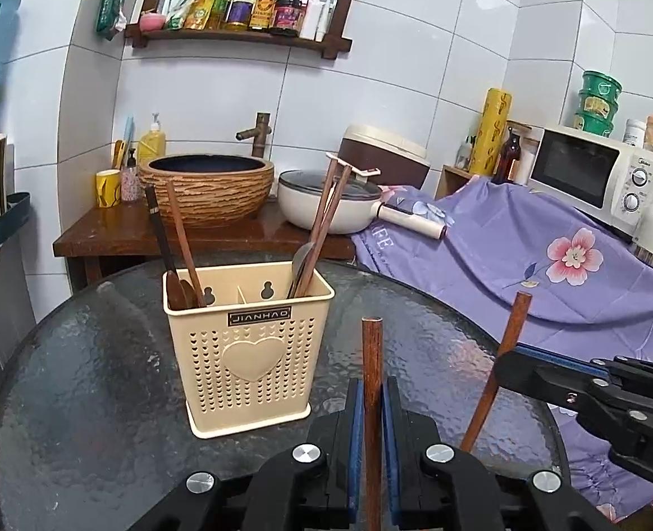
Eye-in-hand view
what is distance of pixel (611, 226) to the camera
In m, please. No need to be exact. Roughly 0.70 m.
Tell me the distance from the viewpoint to pixel (298, 25). In m, please. No need to be exact. Roughly 0.89 m.
From the camera's point of view, how much farther is pixel (202, 432) than pixel (455, 456) (m)? No need to be exact. Roughly 0.23 m.
I want to know how far pixel (480, 355) is from pixel (298, 25). In m, please. No need to be exact. Roughly 1.05 m.
I'd like the distance from the camera to pixel (570, 448). In m, please. No need to be exact. Roughly 0.51 m.
Compute the depth of pixel (480, 355) in camera coordinates. In m, please. No need to be exact. Roughly 0.50 m.
Pixel (129, 450) is how far from the camera (m)? No need to be exact. Roughly 0.27 m.
what is distance between pixel (129, 450) and pixel (455, 456)
In m, please. No need to be exact. Roughly 0.33 m.
